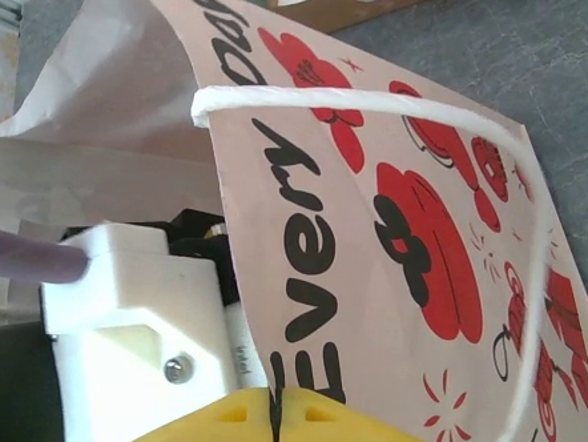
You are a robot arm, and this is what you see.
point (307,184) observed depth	11.6 centimetres
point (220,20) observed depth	11.8 centimetres
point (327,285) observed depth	11.2 centimetres
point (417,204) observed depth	15.2 centimetres
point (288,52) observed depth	13.2 centimetres
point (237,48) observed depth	11.5 centimetres
